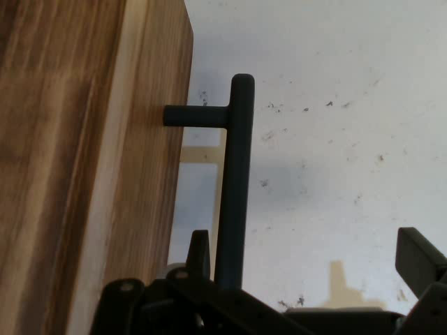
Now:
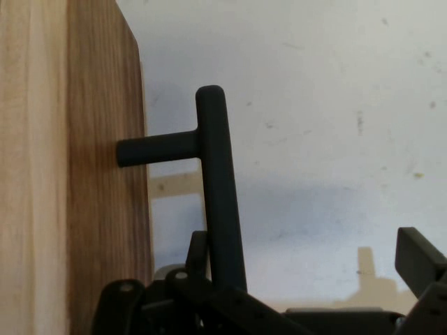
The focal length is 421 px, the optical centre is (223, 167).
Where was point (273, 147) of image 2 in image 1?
out of view
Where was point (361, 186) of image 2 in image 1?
out of view
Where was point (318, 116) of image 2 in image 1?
out of view
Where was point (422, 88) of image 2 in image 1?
out of view
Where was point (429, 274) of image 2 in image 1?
on the gripper
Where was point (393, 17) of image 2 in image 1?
out of view
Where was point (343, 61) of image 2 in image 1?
out of view
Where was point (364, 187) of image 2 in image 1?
out of view
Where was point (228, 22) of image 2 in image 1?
out of view
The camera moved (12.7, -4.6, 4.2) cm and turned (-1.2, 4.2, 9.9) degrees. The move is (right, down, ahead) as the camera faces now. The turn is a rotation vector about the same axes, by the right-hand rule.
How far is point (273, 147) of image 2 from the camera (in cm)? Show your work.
Same point in image 1: out of view, so can't triangulate
Estimated depth ≈ 27.1 cm
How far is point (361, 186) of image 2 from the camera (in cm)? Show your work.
Same point in image 1: out of view, so can't triangulate
Estimated depth ≈ 25.6 cm
